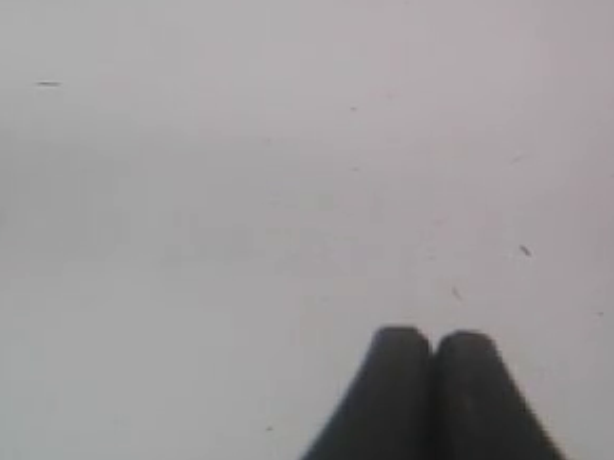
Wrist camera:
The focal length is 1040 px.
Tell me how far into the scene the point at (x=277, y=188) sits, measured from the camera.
15.4 in
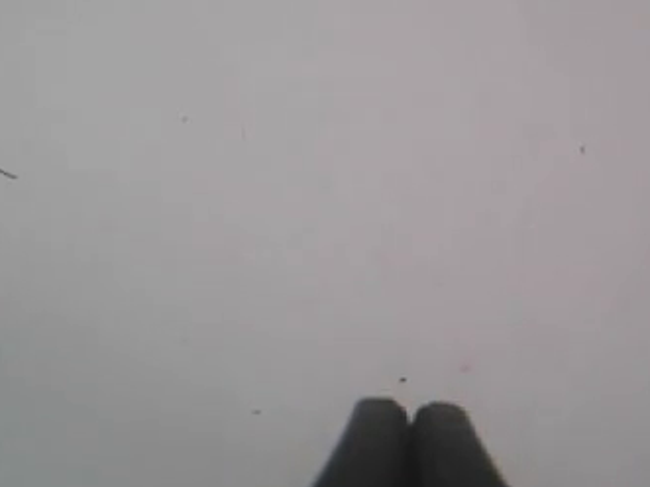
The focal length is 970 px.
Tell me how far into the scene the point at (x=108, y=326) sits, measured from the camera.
10.4 in
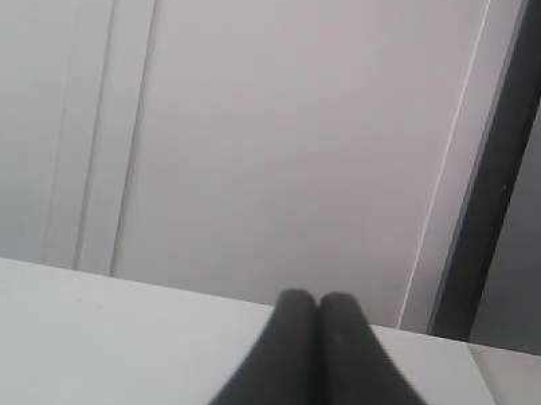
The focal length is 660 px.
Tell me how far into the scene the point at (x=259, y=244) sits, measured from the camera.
47.0 in
